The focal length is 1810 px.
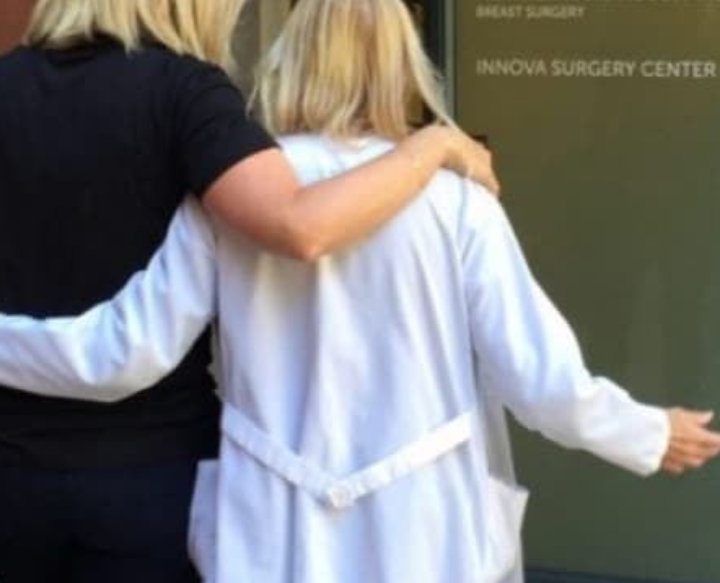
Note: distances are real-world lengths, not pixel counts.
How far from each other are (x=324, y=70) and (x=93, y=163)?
37cm

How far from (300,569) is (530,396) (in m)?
0.42

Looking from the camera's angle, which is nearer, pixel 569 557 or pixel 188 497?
pixel 188 497

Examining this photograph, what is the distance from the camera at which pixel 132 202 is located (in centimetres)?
260

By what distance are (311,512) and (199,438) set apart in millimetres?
213

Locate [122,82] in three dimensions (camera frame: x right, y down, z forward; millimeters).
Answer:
(-339, -300, 2578)

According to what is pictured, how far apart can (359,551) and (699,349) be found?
2.20m

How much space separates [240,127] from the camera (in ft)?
8.29

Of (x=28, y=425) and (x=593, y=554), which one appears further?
(x=593, y=554)

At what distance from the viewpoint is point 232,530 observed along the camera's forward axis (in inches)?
105

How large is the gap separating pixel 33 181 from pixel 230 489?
0.53 meters

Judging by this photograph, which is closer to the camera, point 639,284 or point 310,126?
point 310,126

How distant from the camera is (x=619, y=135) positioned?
15.3ft

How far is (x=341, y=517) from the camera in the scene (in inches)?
105

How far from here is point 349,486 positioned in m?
2.63

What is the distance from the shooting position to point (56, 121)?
2617 millimetres

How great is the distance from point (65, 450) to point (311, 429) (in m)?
0.36

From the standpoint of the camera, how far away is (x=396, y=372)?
262 cm

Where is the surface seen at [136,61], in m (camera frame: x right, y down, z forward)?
(-0.32, -0.33, 2.59)

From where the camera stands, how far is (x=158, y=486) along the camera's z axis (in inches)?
105

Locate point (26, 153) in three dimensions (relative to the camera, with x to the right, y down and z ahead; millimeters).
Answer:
(-485, -200, 2626)
